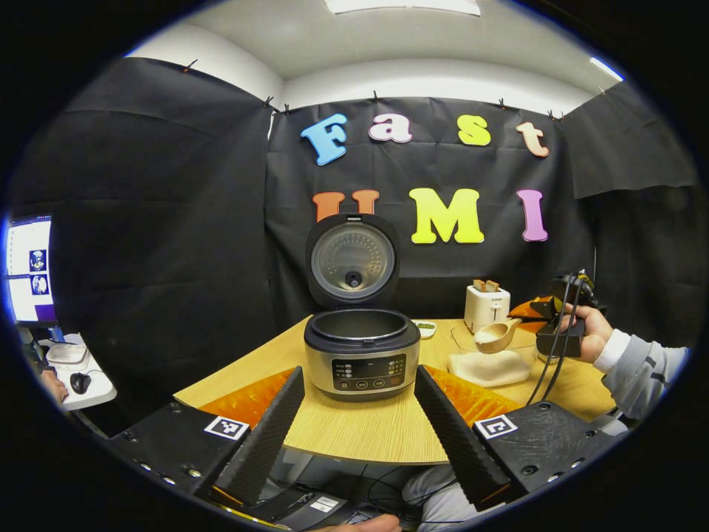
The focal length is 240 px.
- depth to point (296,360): 0.562m.
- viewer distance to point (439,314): 1.028m.
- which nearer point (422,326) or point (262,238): Point (422,326).
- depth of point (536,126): 0.834m.
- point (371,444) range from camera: 0.247m.
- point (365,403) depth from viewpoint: 0.368m.
